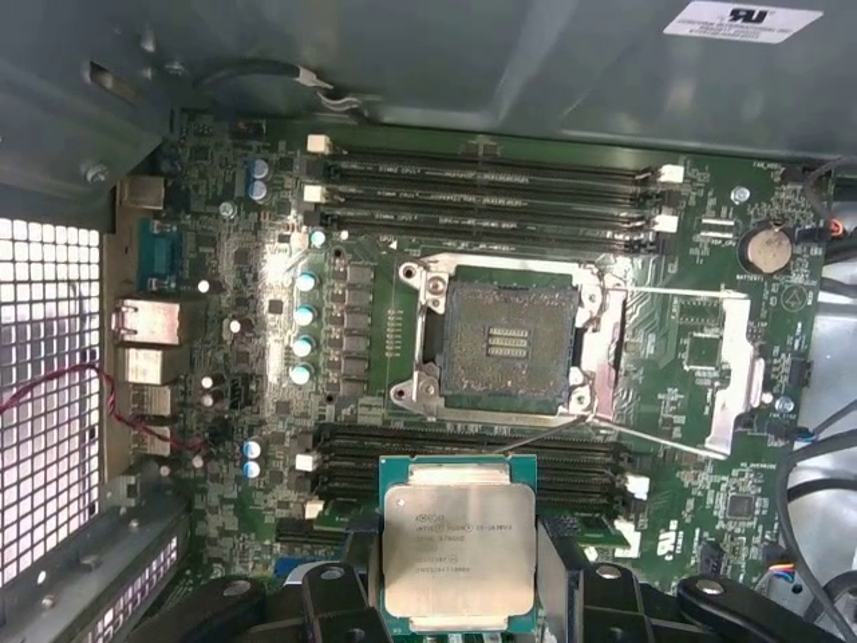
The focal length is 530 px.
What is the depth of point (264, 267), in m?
0.239
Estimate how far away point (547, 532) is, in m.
0.138
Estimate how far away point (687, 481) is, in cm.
25.5
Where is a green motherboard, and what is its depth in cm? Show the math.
Position in the image: (418, 291)
Edges: (193, 354), (800, 394)
Size in pixels = sqrt((800 - 193)**2 + (394 - 354)**2) = 608 px
Actual size ~ 28.7 cm
Distance = focal length * actual size / size in pixels = 530 * 28.7 / 608 = 25.0 cm
